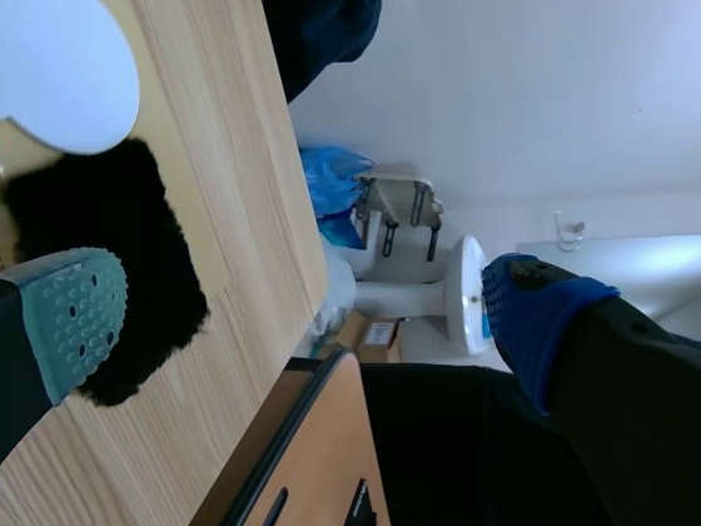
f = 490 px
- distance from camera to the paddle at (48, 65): 0.6ft
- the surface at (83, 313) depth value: 0.3ft
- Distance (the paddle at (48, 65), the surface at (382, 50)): 4.8ft
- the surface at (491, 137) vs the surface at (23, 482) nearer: The surface at (23, 482)
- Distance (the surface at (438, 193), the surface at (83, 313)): 7.8ft
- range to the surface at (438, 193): 7.9ft
